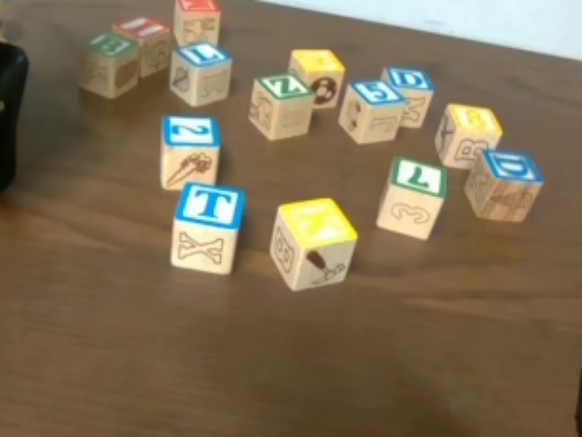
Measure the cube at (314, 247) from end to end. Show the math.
True size ≈ 4.1 cm
Endpoints: (305, 200), (322, 284)
Size in pixels = √((322 − 305)² + (284 − 200)²) = 86 px
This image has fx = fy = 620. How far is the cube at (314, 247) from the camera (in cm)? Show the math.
Depth = focal length × true size ÷ size in pixels = 620 × 4.1 ÷ 86 = 29.6 cm
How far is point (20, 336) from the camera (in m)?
0.255
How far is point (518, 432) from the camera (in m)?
0.253
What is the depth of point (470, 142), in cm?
38.9
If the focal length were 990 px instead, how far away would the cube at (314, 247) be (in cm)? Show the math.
Depth = focal length × true size ÷ size in pixels = 990 × 4.1 ÷ 86 = 47.2 cm
